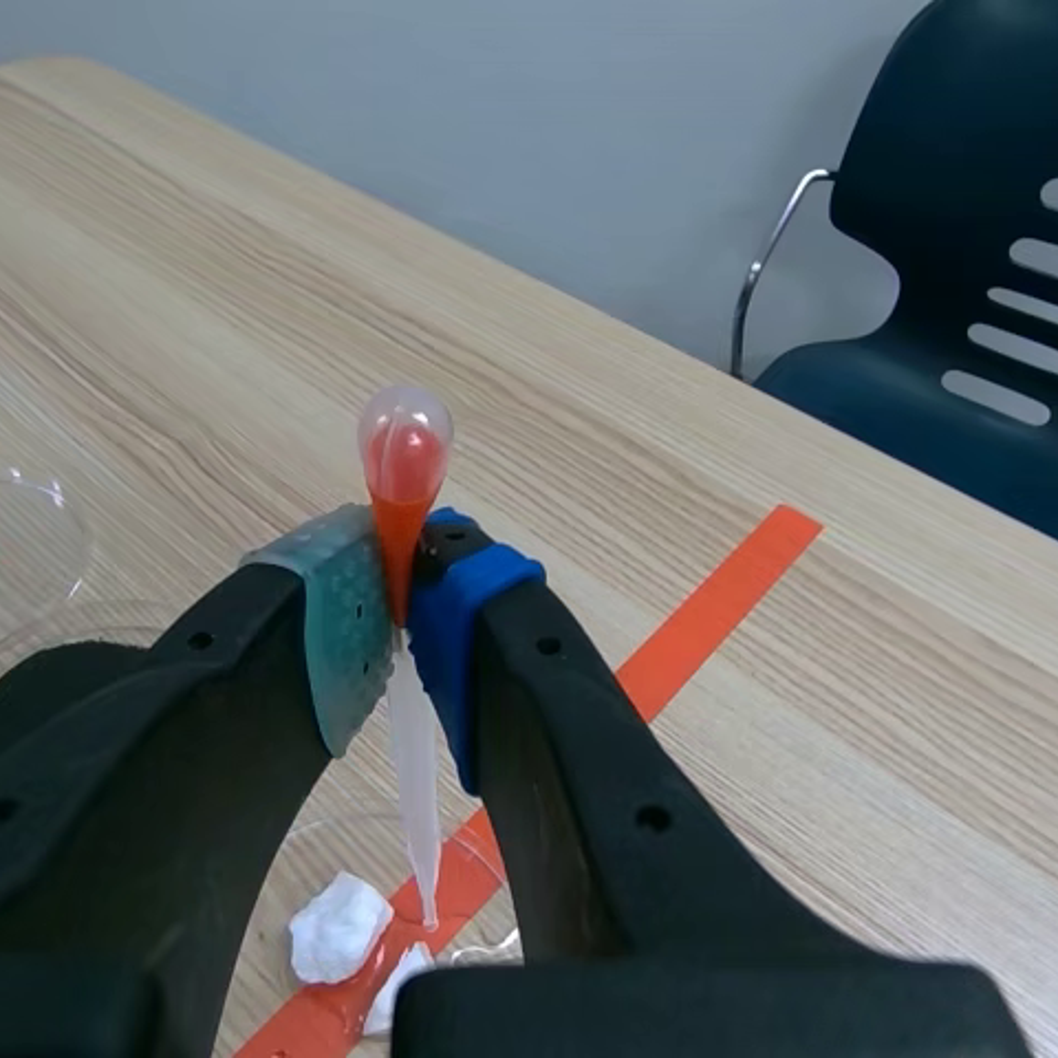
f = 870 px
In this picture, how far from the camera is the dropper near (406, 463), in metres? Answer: 0.093 metres.
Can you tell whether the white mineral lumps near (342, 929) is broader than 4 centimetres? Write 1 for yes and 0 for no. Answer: 0
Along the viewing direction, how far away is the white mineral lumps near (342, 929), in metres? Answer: 0.218 metres.
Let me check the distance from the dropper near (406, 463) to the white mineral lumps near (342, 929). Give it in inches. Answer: 6.6 inches.
